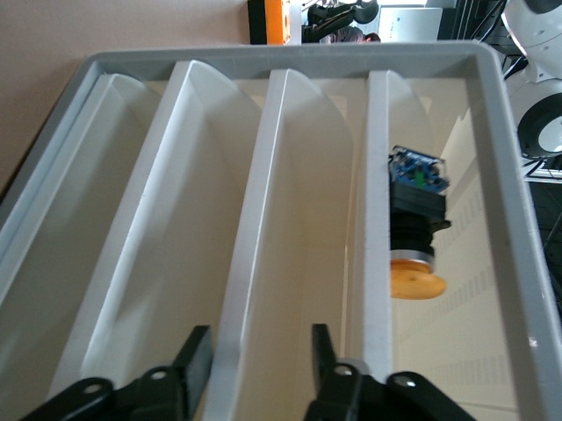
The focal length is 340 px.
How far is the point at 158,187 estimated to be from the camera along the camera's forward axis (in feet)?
0.662

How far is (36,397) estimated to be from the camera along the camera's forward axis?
19.4cm

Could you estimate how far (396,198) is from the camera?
0.176 meters

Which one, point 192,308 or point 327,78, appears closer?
point 327,78

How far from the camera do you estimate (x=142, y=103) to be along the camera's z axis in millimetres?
268

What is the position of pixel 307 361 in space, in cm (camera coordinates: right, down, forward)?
(2.8, 16.9, 38.8)

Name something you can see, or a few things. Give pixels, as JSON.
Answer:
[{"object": "top drawer", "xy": [290, 218]}]

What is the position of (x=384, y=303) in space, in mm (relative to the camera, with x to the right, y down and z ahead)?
(44, 39, 148)

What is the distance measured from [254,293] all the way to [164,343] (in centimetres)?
9.3

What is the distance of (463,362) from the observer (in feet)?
0.645

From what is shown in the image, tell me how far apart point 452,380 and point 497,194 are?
0.391 feet

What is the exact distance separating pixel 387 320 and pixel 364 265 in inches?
1.03

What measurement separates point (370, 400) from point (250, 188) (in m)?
0.118

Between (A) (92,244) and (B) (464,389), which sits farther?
(A) (92,244)

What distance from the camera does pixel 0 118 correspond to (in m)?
0.196

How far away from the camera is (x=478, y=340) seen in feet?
0.599

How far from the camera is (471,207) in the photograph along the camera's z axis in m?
0.201

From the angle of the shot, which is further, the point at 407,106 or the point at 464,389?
the point at 407,106
